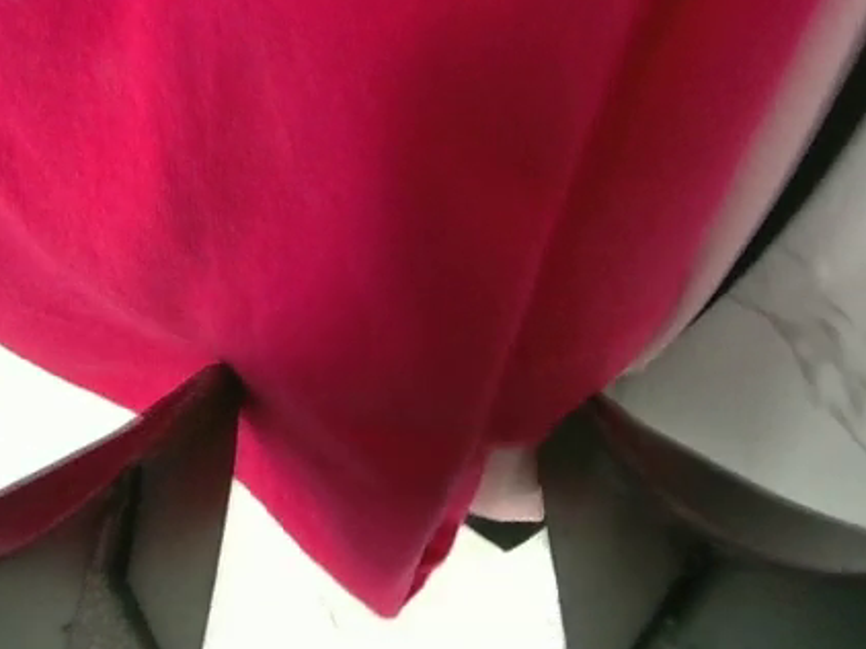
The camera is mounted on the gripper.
Prompt: How much left-right adjustment before the fingers are lined up with the cloth at pixel [362, 97]?
Response: Close to 0.002 metres left.

